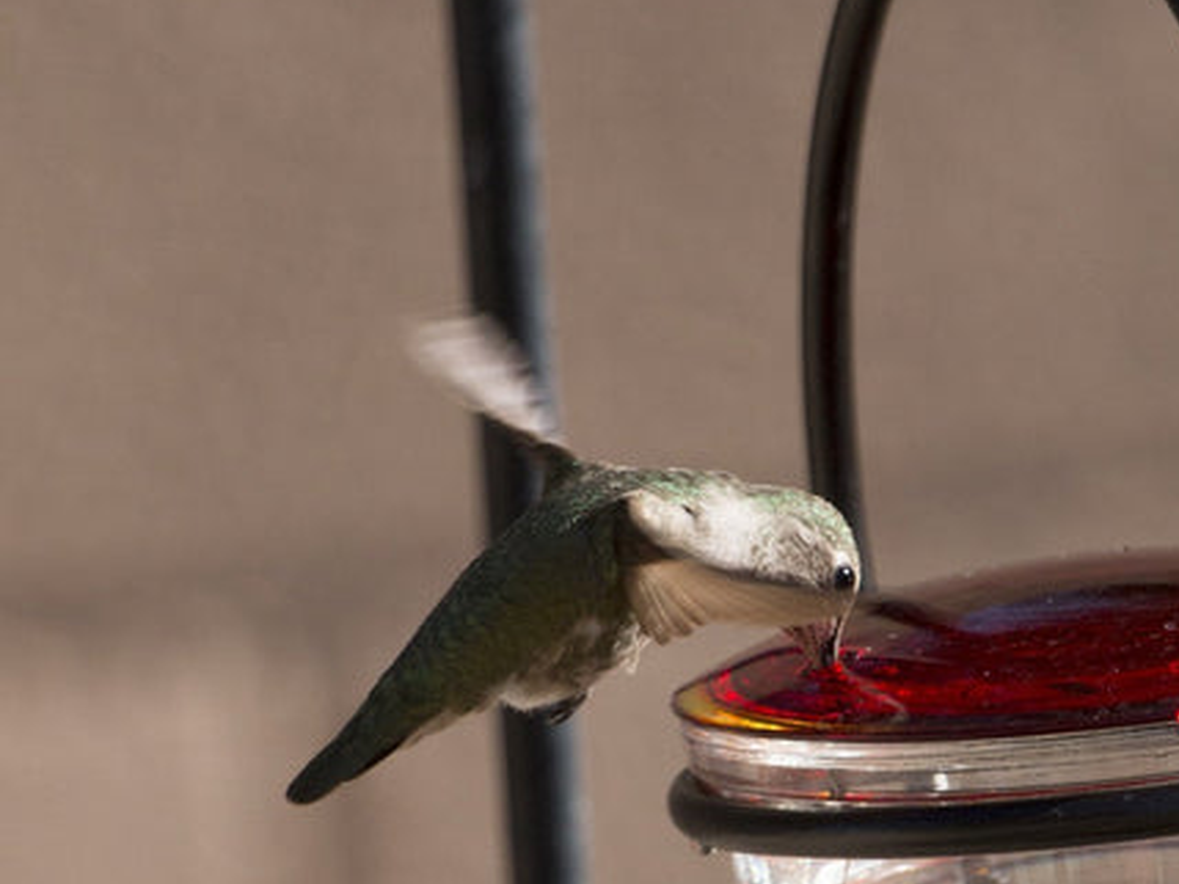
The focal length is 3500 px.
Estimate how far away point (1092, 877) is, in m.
0.456
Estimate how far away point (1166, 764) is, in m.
0.420
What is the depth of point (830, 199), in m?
0.503
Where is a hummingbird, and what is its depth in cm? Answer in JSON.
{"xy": [590, 576], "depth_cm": 48.7}
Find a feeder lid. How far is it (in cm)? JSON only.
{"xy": [1094, 676], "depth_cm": 43.4}
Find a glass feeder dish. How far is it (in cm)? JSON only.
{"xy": [1128, 750], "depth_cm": 41.9}
